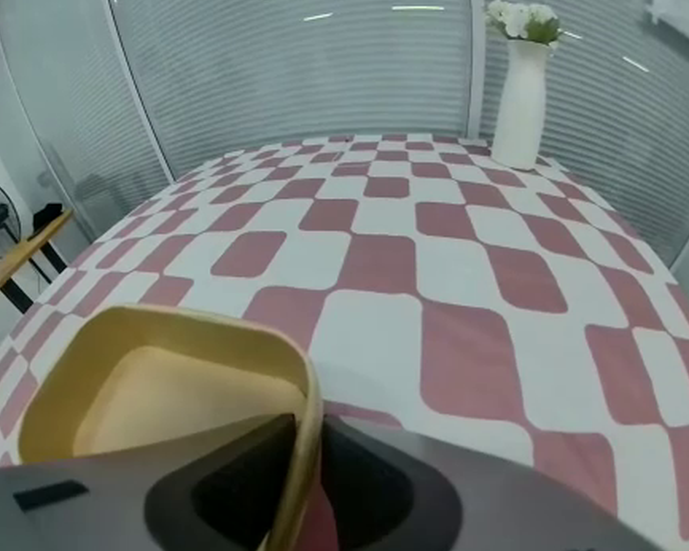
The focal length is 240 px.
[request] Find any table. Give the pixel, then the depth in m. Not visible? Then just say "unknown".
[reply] x=473, y=327, 0.159 m
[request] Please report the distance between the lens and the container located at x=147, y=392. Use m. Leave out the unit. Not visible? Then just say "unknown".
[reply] 0.118
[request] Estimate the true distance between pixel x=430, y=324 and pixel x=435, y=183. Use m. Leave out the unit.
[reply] 0.267
